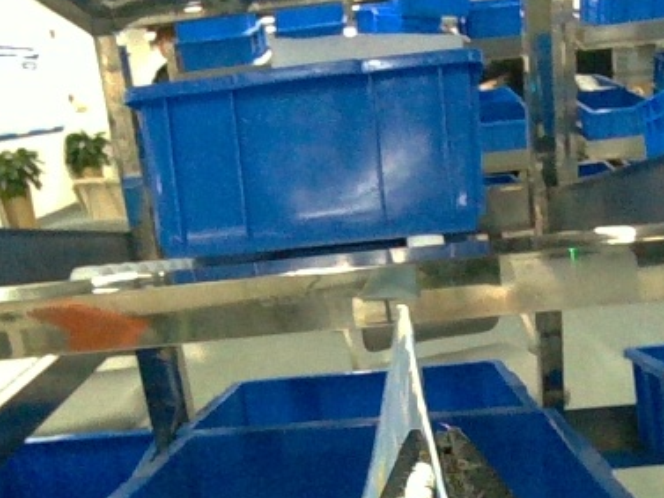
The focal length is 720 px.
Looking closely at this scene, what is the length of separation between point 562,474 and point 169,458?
1.423 feet

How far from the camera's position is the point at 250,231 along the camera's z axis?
0.710 m

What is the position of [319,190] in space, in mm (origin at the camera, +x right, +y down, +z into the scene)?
(-11, -56, 699)

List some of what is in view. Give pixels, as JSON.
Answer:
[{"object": "similar thin pale sheet", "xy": [397, 370]}]

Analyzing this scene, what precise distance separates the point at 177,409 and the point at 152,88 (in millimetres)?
652

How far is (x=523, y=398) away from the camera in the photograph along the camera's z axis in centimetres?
91.3

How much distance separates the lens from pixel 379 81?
682 millimetres

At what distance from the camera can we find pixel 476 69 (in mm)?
676

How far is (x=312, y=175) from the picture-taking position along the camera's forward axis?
0.698m

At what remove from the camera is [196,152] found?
2.328 ft

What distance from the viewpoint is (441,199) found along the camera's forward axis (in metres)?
0.690

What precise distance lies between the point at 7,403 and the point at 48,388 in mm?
83

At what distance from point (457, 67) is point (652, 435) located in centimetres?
71.6

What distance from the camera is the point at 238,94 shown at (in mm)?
697

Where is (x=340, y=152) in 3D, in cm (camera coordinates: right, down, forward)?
(0.9, -9.3, 69.3)
